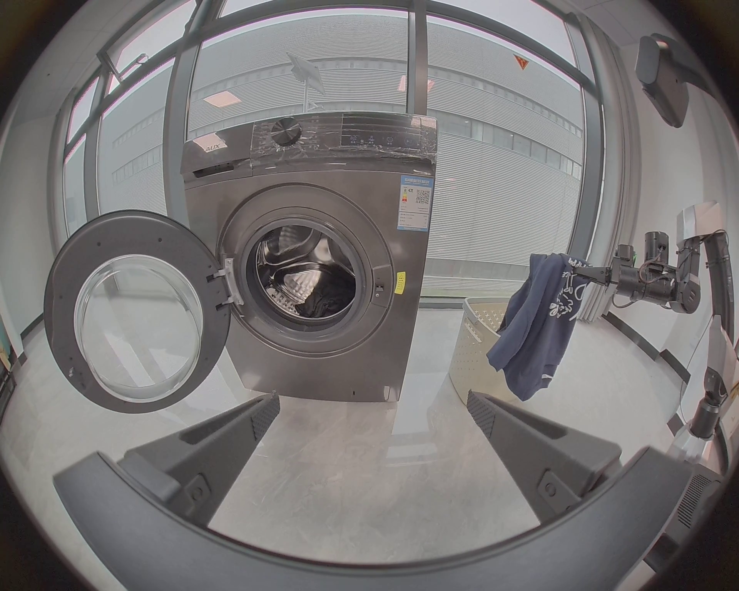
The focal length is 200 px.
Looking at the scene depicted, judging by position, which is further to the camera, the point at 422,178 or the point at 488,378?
the point at 488,378

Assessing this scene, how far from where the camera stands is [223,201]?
367mm

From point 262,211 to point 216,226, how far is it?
0.132 m

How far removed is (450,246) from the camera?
4.052ft

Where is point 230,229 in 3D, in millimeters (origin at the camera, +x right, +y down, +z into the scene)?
(-329, -154, 405)

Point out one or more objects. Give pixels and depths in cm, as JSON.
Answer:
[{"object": "dark garment", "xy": [324, 292], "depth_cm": 67.9}]

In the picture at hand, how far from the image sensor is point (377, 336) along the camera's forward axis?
528 millimetres

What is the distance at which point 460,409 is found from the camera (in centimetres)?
64.6

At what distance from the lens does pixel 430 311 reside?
4.246ft

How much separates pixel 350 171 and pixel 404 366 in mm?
534

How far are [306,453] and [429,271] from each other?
3.935 ft

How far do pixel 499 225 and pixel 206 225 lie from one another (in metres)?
1.531

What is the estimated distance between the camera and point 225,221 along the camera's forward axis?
391 millimetres

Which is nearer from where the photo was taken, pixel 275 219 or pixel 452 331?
pixel 275 219

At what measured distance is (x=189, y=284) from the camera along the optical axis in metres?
0.351

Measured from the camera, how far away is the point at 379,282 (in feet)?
1.528

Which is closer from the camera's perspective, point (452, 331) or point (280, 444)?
point (280, 444)

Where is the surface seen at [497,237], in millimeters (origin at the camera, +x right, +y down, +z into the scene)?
(882, -392, 1206)
